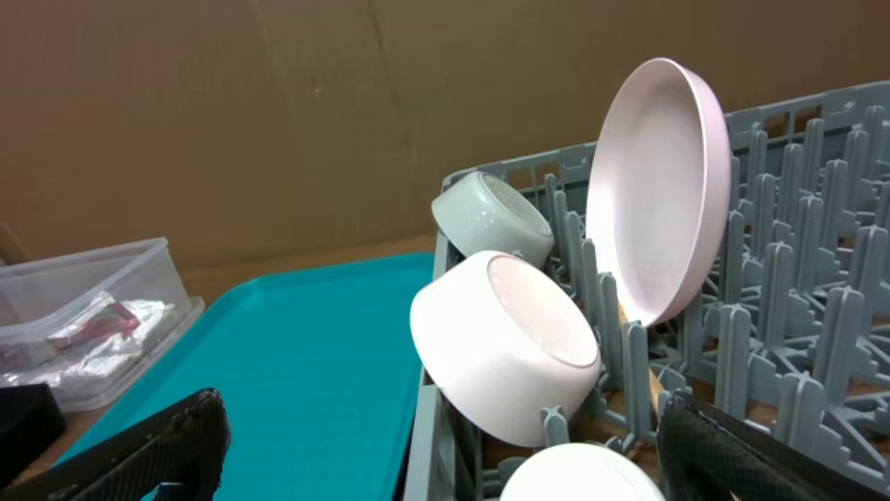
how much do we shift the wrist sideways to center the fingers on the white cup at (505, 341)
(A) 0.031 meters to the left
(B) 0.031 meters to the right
B
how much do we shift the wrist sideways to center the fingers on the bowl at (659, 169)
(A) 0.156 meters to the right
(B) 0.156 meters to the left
A
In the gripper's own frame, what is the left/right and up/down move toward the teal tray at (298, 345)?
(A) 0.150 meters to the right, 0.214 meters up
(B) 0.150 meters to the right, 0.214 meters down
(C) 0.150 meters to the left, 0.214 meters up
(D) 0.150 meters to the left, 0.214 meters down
D
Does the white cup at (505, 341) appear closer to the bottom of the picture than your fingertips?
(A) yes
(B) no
B
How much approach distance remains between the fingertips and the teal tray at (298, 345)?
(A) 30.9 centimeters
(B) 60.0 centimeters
A
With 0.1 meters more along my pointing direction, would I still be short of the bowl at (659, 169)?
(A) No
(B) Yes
B
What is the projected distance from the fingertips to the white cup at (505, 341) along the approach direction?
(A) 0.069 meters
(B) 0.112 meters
B
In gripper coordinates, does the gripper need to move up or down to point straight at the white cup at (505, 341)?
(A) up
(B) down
B
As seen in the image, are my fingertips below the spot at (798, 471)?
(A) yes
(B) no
B
